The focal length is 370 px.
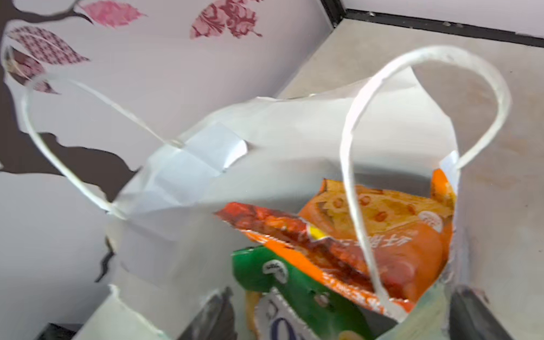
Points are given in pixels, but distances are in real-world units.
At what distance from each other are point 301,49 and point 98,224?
1.566ft

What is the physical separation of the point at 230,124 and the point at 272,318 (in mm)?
128

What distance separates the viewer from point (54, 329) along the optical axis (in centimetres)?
69.1

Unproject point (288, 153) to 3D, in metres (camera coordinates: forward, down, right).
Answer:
(0.326, -0.015, 0.016)

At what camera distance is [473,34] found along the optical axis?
20.98 inches

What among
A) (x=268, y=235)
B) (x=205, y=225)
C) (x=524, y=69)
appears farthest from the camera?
(x=524, y=69)

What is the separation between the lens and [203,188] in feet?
1.06

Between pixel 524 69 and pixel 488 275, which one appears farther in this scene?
pixel 524 69

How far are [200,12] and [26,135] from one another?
0.30 m

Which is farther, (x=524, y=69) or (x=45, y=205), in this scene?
(x=45, y=205)

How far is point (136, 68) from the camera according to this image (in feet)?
2.01

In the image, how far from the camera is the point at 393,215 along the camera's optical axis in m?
0.27

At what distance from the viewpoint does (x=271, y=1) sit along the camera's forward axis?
693 millimetres

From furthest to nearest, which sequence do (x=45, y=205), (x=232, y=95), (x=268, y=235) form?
1. (x=232, y=95)
2. (x=45, y=205)
3. (x=268, y=235)

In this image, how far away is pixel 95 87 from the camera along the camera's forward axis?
594 mm

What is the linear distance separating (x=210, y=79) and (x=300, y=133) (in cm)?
43.3

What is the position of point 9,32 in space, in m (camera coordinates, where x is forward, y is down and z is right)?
(0.513, -0.170, -0.328)

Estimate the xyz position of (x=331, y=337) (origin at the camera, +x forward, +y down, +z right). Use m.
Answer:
(0.222, 0.086, 0.036)

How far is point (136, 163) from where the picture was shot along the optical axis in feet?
2.22

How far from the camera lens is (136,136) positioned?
65.7 cm

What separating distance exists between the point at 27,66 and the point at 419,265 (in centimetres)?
55.3

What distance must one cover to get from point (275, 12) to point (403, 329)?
66.7 centimetres

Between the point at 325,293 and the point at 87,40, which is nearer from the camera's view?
the point at 325,293
